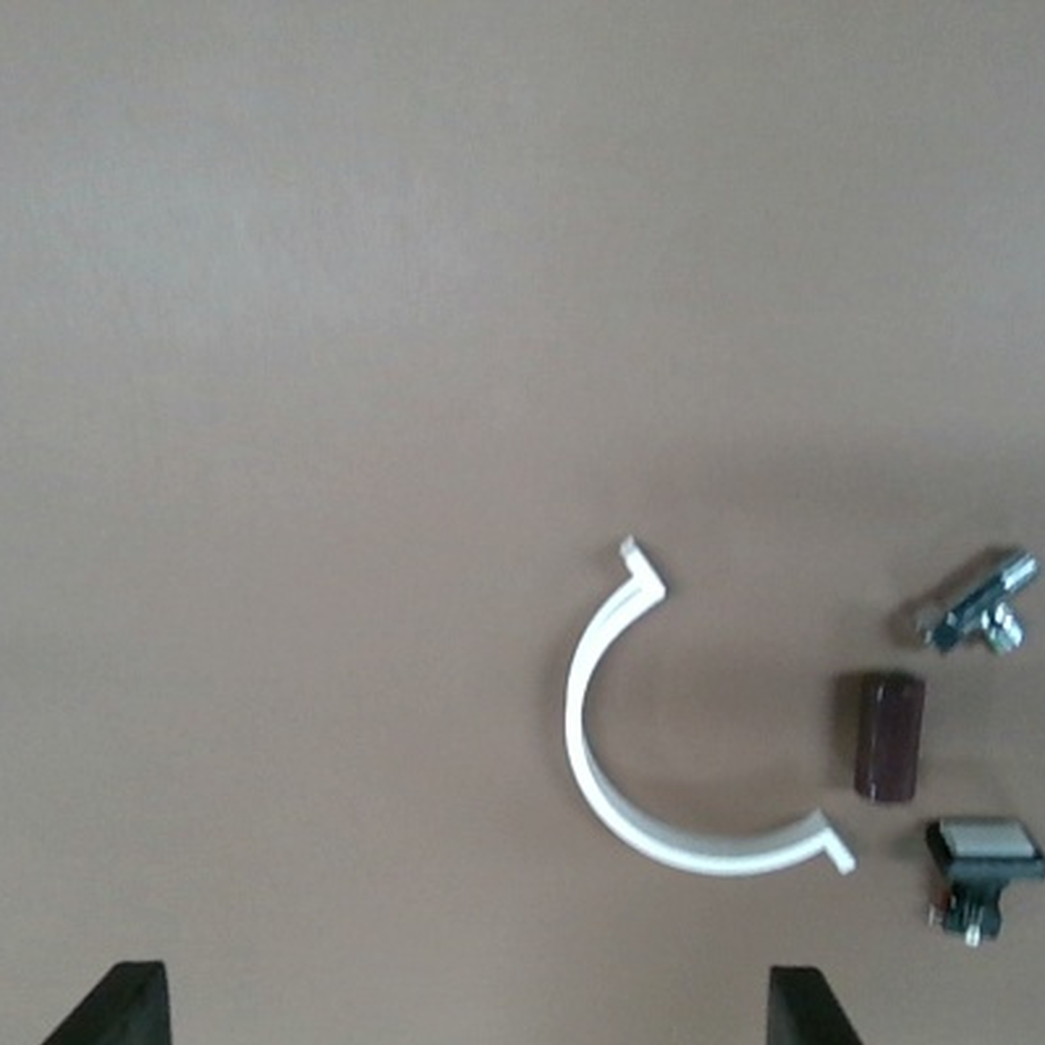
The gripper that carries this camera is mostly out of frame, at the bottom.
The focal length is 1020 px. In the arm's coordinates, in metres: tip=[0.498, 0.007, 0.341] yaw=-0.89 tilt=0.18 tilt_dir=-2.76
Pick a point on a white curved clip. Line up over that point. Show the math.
White curved clip: pixel (700, 852)
Going straight down, the gripper lands at: (547, 584)
Error right in the picture ≈ 0.078 m
Error up in the picture ≈ -0.140 m
Picture right, in the arm's axes = (cos(yaw), sin(yaw)) = (cos(-0.89), sin(-0.89)) = (0.629, -0.777)
Picture up, in the arm's axes = (-sin(yaw), cos(yaw)) = (0.777, 0.629)
Move = error right × picture right + error up × picture up = 0.078 × (0.629, -0.777) + (-0.140) × (0.777, 0.629) = (-0.060, -0.149) m
New position = tip + move = (0.498, 0.007) + (-0.060, -0.149) = (0.438, -0.142) m
Distance to move = √((-0.060)² + (-0.149)²) = 0.161 m
Lined up to begin with (within 0.02 m)? 0.161 ≥ 0.02, so no
